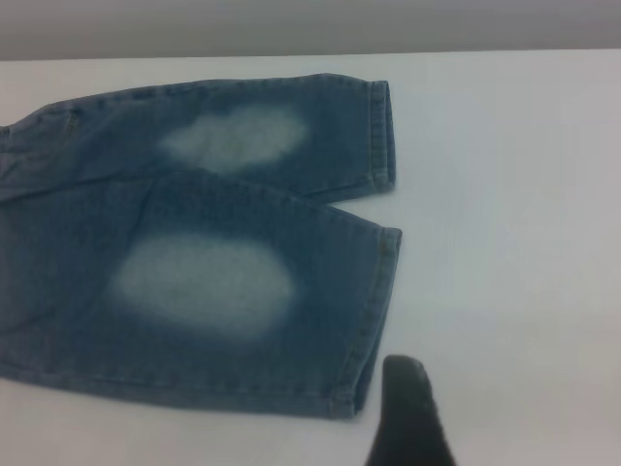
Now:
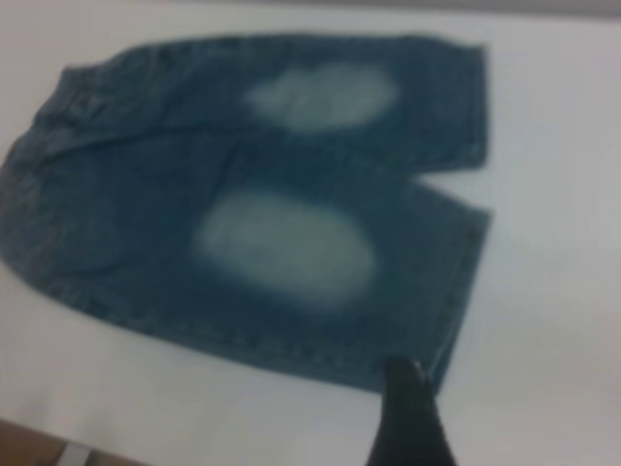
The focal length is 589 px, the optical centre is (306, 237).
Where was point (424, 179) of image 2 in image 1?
[338, 206]
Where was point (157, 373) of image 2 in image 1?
[75, 424]
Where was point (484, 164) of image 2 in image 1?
[393, 187]
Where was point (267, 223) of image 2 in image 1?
[186, 262]
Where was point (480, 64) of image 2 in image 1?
[384, 96]
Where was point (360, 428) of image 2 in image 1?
[287, 455]
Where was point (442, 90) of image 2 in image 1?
[350, 123]
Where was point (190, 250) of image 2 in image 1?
[108, 296]
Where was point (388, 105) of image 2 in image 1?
[299, 140]
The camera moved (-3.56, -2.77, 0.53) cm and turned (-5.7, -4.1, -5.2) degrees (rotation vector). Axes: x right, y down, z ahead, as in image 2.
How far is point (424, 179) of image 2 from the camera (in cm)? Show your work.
In image 1: (338, 206)
Lens distortion: small
Without the rotation = (338, 206) rotated by (5.7, 4.1, 5.2) degrees = (386, 151)
Shift in x = 386 - 424 = -38 px
Pixels from centre = 386 - 306 = 80 px
Depth = (focal length * move right - pixels from centre * move ahead) / shift = (589 * (-3.56) - 80 * 0.53) / (-38) = (-2096.84 - 42.4) / (-38) = -2139.24 / (-38) = 56.3 cm
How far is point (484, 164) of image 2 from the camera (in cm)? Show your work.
In image 1: (393, 187)
Lens distortion: small
Without the rotation = (393, 187) rotated by (5.7, 4.1, 5.2) degrees = (445, 137)
Shift in x = 445 - 484 = -39 px
Pixels from centre = 445 - 306 = 139 px
Depth = (focal length * move right - pixels from centre * move ahead) / shift = (589 * (-3.56) - 139 * 0.53) / (-39) = (-2096.84 - 73.67) / (-39) = -2170.51 / (-39) = 55.7 cm
